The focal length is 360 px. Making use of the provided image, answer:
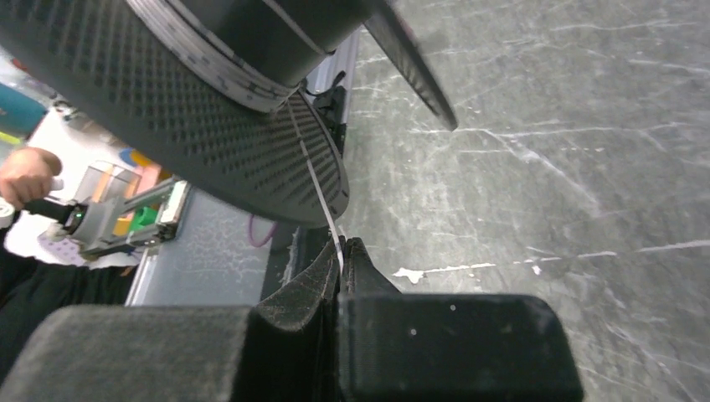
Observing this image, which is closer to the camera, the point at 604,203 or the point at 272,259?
the point at 604,203

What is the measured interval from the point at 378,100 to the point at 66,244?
3.172 ft

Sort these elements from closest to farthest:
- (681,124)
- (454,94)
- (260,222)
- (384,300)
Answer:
(384,300) → (681,124) → (454,94) → (260,222)

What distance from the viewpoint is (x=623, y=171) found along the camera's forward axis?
321 millimetres

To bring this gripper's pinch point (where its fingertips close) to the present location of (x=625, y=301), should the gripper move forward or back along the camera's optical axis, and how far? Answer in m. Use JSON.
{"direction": "forward", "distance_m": 0.133}

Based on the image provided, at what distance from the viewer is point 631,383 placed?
260mm

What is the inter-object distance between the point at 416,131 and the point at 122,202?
0.91m

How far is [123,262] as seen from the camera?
1088 millimetres

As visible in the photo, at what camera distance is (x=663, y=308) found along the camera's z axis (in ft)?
0.88

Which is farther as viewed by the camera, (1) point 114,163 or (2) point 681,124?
(1) point 114,163

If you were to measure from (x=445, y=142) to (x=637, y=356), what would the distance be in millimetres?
284

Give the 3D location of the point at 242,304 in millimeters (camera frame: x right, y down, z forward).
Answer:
(-181, 159, 550)

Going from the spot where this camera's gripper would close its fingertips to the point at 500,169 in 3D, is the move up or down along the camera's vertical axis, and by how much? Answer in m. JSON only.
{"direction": "up", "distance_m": 0.051}

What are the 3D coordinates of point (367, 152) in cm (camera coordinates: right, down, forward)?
(0.8, -6.8, 53.1)

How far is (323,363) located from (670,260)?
32.6 centimetres

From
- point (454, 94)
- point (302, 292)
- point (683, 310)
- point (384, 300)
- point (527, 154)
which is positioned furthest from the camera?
point (454, 94)

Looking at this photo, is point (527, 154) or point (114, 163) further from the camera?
point (114, 163)

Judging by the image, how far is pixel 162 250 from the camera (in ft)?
2.60

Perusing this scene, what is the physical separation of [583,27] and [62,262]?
4.530 ft

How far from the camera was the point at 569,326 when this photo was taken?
296 millimetres

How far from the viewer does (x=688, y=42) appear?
333 mm

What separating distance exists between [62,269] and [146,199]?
37.5cm

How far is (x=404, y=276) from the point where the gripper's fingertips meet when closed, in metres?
0.27

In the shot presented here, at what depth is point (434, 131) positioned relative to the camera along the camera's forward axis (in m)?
0.47

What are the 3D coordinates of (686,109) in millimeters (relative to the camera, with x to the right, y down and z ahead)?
(282, -78, 311)

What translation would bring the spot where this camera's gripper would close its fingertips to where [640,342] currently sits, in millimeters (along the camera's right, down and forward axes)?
(212, 88, 117)

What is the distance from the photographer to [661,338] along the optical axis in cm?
26.1
